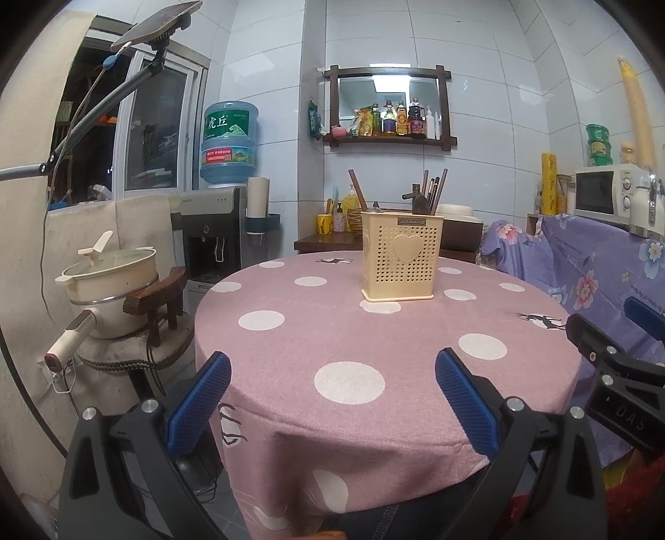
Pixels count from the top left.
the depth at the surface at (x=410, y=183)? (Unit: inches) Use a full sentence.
From where the picture was taken, the surface at (x=410, y=183) is about 53.0 inches away.
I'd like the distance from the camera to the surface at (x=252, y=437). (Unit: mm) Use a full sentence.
From the lens, the surface at (x=252, y=437) is about 201 millimeters away.
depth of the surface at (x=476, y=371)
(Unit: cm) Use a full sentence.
In this image, the depth of the surface at (x=476, y=371) is roughly 24.1 centimeters.
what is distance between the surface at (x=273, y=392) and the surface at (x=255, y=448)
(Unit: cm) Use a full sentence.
A straight line from the surface at (x=273, y=392) to the surface at (x=255, y=448) would be 6.4 centimeters long.
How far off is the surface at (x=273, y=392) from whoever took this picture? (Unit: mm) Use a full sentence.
The camera is separated from the surface at (x=273, y=392) by 223 millimeters.
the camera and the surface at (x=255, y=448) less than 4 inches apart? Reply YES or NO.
NO
